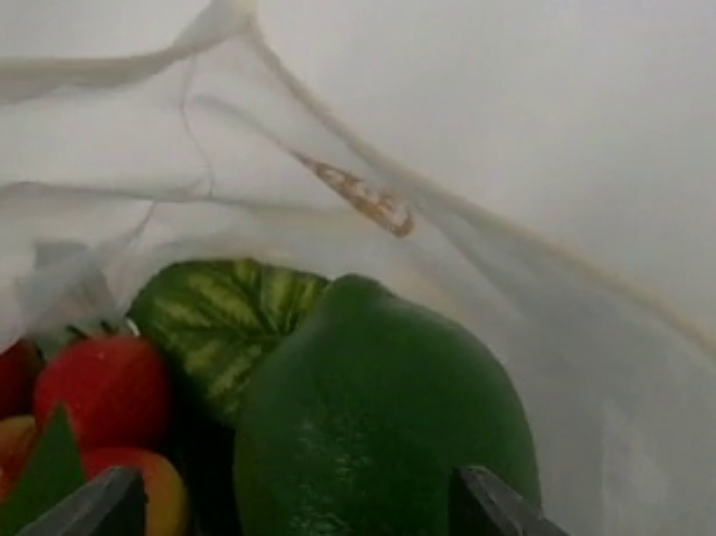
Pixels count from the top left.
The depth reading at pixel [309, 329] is one hundred eighty-eight millimetres.
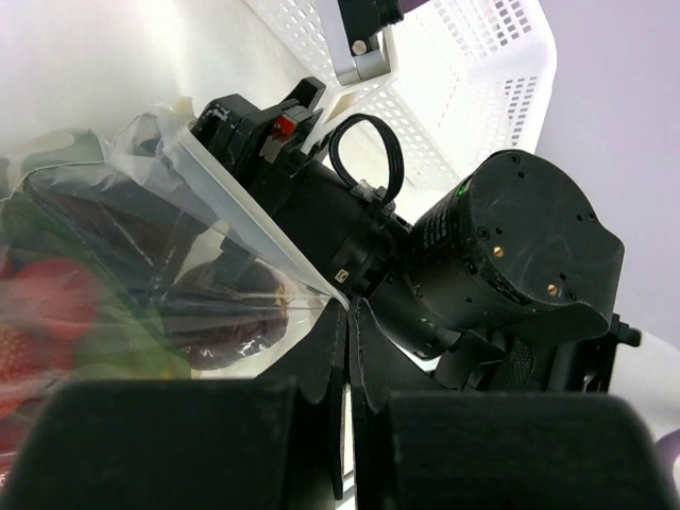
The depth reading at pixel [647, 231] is five hundred forty-nine millimetres.
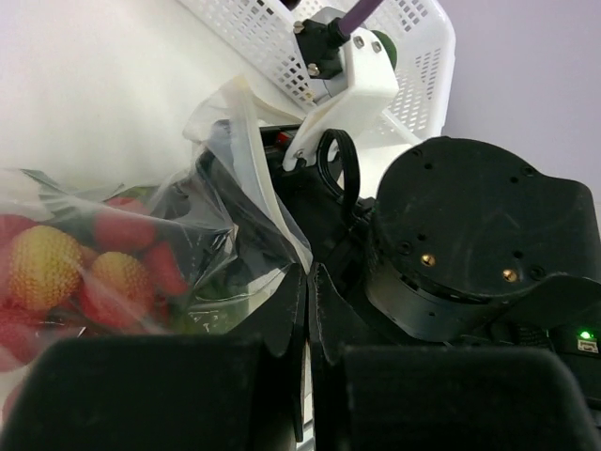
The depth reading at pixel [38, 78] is two hundred seventy-five millimetres.
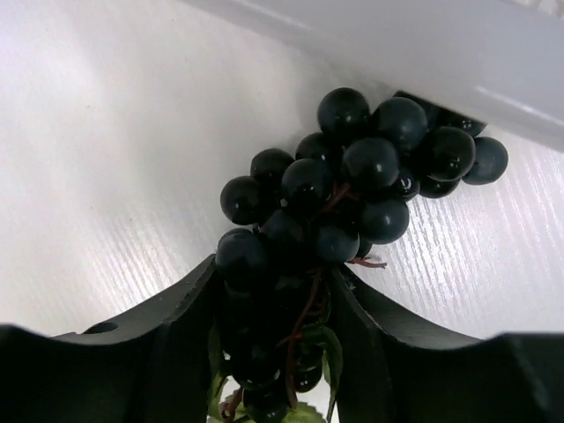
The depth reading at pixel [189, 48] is one hundred forty-four millimetres.
